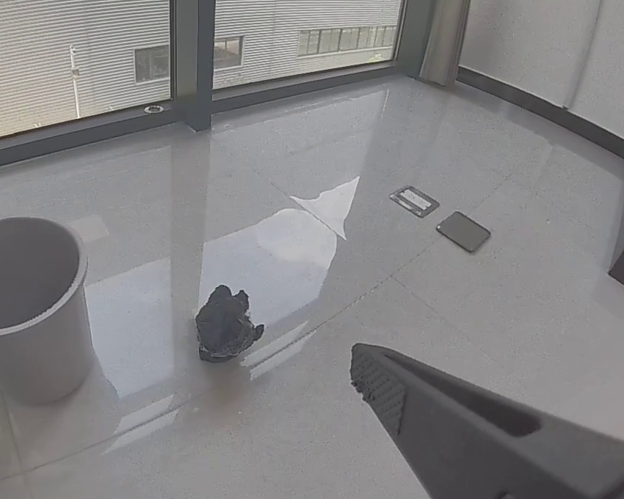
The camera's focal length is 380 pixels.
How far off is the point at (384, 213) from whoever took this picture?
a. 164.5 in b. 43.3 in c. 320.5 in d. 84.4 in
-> b
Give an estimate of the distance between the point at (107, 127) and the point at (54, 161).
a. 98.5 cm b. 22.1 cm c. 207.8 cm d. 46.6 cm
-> b
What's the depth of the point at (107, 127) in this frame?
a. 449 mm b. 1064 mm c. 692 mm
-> b
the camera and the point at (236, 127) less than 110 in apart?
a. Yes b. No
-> a
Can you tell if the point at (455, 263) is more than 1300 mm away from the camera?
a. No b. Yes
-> a
